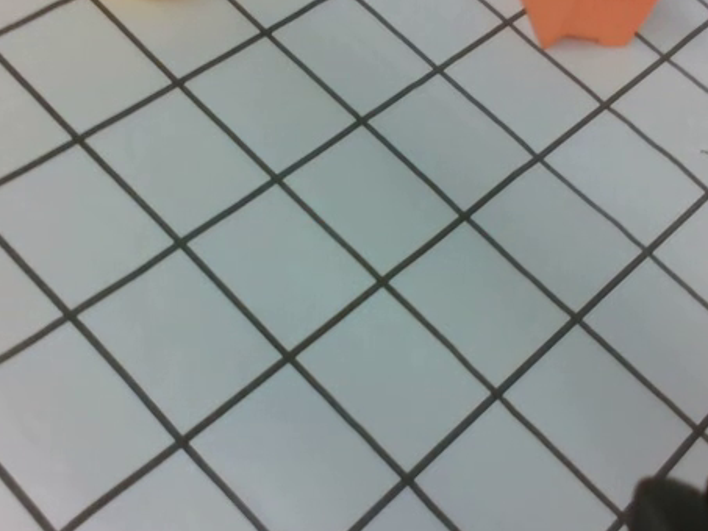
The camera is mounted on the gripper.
Query: the surface at (x=444, y=188) or the surface at (x=143, y=313) nearer to camera
Reply in plain English.
Result: Pretty sure it's the surface at (x=143, y=313).
Query: the surface at (x=407, y=230) or the surface at (x=688, y=13) nearer to camera
Reply in plain English.
Result: Pretty sure it's the surface at (x=407, y=230).
Query: the surface at (x=14, y=456) or the surface at (x=343, y=11) nearer to camera
Reply in plain English.
Result: Pretty sure it's the surface at (x=14, y=456).
Query: How far does the surface at (x=444, y=188) sit from the surface at (x=688, y=13)? Reply in plain English.
Result: ~138 mm
Query: Tell me how far into the scene the surface at (x=280, y=238) sits, measured from the camera. Reply in plain English.
Result: It's 285 mm away.
Query: Roughly how far is the surface at (x=343, y=11) from the surface at (x=280, y=238) in the actual scene? Reply in plain English.
Result: About 100 mm, straight-line.
